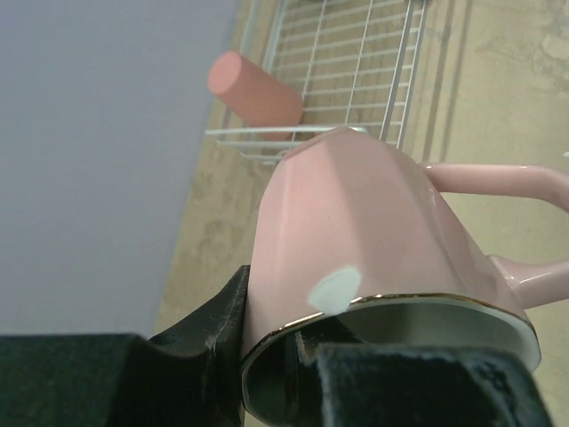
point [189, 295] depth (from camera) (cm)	64
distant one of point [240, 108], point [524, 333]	point [240, 108]
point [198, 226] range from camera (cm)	67
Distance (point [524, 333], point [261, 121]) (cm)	45
